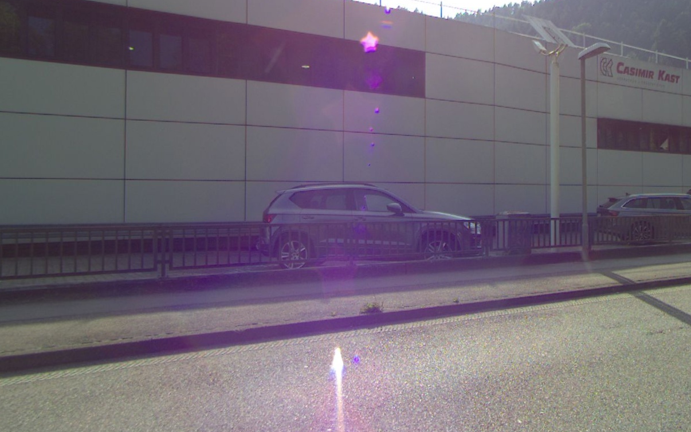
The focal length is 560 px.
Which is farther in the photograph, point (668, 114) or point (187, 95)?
point (668, 114)

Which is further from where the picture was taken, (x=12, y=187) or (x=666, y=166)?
(x=666, y=166)

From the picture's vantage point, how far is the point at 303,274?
7.70 m

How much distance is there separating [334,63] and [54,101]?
7633 millimetres

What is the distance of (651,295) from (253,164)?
35.4 feet

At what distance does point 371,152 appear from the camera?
56.7ft

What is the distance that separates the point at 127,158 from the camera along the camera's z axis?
14.3 meters

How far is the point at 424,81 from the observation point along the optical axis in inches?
713

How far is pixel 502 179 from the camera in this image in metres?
20.0

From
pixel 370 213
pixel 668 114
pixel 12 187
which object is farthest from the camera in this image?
pixel 668 114

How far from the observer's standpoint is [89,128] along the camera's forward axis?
13.9 meters

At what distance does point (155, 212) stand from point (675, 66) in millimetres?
23746

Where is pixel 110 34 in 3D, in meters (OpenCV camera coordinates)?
(-5.88, -4.38, 14.09)

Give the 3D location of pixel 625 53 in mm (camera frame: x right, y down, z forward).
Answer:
(12207, -6783, 23697)

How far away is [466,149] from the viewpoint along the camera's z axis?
62.5ft

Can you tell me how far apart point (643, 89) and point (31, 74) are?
76.4 feet

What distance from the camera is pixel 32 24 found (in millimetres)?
13260

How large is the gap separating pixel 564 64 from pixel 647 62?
18.1 ft

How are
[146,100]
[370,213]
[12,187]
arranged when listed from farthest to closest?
1. [146,100]
2. [12,187]
3. [370,213]

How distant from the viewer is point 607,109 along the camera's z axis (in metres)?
23.1

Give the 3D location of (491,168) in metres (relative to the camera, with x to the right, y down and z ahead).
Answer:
(5.16, -1.60, 19.69)

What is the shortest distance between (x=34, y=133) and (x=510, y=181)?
49.2ft
